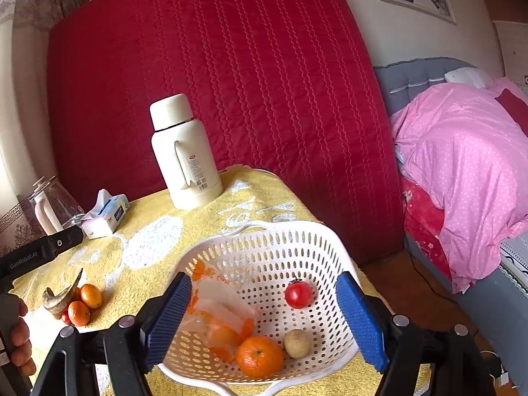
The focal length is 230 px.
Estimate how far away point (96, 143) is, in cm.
86.5
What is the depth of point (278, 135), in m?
0.943
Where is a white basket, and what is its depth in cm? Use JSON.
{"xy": [301, 239], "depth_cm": 23.9}
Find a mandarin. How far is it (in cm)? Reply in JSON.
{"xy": [259, 356], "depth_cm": 15.8}
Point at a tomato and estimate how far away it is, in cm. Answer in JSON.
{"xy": [298, 294], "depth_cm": 21.9}
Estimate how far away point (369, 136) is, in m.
0.956
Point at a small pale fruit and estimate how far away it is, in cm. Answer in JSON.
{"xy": [296, 342], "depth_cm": 17.2}
